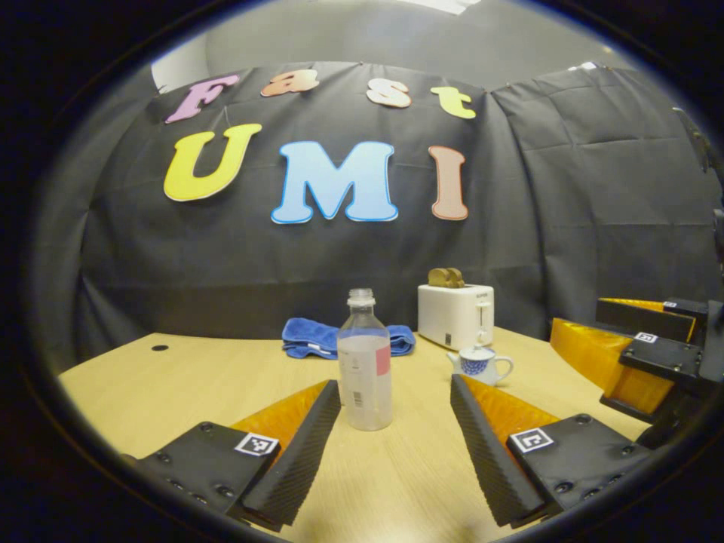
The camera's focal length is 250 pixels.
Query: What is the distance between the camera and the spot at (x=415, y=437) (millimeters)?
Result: 223 mm.
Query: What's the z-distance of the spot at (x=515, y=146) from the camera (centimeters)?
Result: 80.1 cm.
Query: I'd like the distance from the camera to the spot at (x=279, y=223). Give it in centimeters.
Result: 66.2 cm.
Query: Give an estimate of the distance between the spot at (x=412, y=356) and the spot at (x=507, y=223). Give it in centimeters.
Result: 68.1 cm.
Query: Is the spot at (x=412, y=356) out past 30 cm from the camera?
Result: Yep.
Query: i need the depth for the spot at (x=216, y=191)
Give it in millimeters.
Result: 627 mm.
